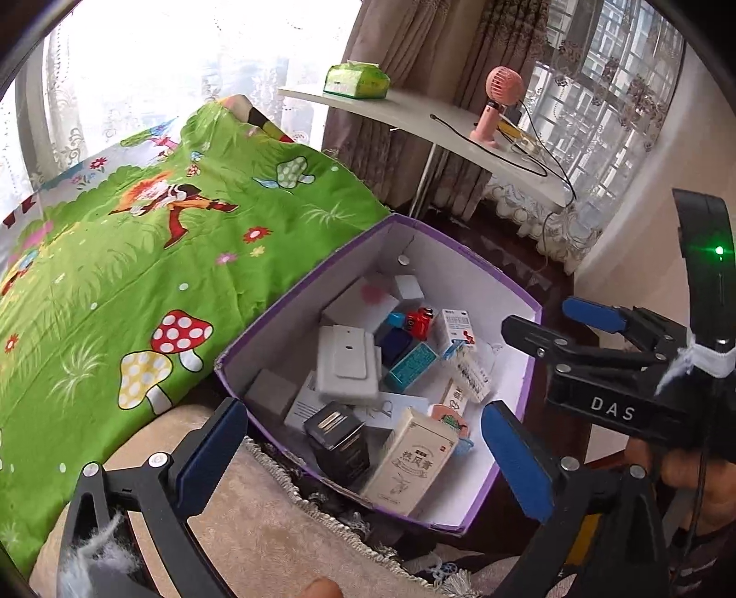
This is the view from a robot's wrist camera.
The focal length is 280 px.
the green cartoon sheet seen at (137, 258) distance from the spot at (188, 479): 319 mm
sensor-to-spot at (293, 429) distance: 257 mm
direct distance the beige fringed rug seen at (258, 528)–the black box seen at (337, 434): 111 mm
the spot at (134, 282)–the white barcode box seen at (457, 325) distance: 408 mm
the green cartoon sheet seen at (137, 258) compared to the black box seen at (337, 434), nearer: The black box
camera-to-beige fringed rug seen at (258, 528) distance: 113 mm
the white barcode box seen at (457, 325) camera depth: 370 mm
the spot at (539, 211) depth (from camera): 1304 mm
